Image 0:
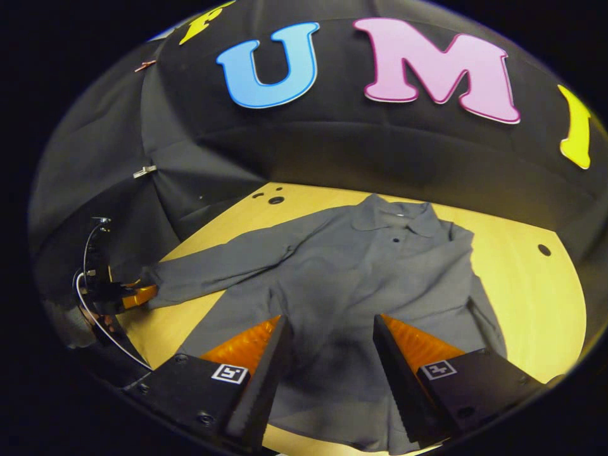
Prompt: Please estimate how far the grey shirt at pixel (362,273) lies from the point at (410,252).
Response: 4.8 in

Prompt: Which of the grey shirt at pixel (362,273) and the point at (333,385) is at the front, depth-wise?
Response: The point at (333,385)

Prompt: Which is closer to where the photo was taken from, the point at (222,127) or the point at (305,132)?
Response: The point at (305,132)

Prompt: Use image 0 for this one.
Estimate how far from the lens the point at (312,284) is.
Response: 12.6 in

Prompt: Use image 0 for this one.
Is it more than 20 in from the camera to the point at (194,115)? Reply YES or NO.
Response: YES

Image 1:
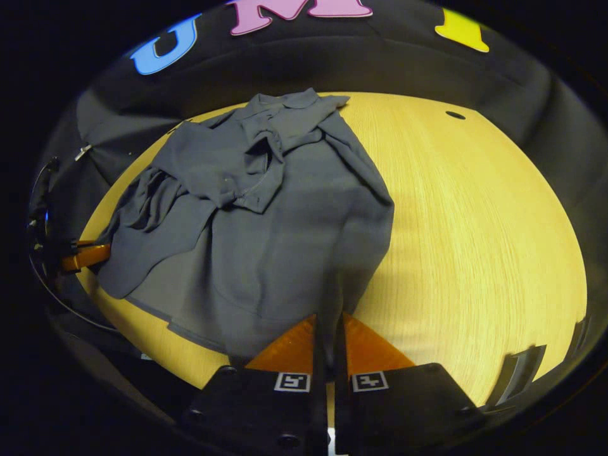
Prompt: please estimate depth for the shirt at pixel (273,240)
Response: 7.4 in

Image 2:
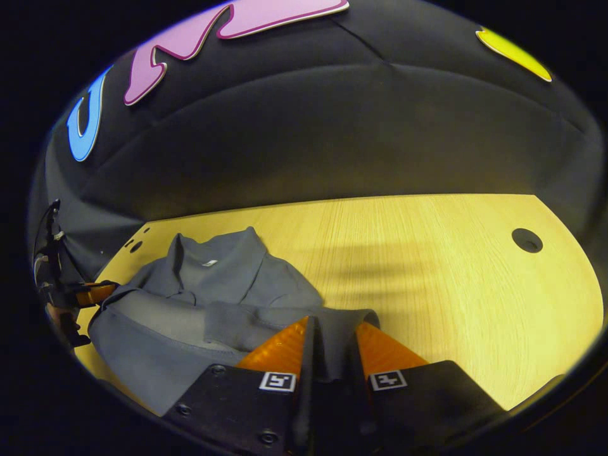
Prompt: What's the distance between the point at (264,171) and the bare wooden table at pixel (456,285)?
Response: 12.4 in

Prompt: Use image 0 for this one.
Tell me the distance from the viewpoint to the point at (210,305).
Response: 13.4 in

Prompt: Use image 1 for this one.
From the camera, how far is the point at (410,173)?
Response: 8.7 in

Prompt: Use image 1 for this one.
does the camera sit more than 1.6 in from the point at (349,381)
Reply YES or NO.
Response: YES

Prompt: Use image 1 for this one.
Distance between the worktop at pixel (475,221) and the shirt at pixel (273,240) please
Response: 8.5 in

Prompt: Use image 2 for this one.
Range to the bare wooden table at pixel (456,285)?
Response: 5.8 in

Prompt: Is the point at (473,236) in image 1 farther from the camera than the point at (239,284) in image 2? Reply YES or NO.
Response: NO

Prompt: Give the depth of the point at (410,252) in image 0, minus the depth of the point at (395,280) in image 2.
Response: 7.4 in

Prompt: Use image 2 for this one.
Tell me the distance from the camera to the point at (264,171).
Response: 12.3 in

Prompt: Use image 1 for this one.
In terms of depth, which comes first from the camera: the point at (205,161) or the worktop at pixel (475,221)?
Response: The worktop at pixel (475,221)

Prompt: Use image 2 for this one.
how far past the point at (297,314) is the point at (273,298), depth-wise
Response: 1.3 in

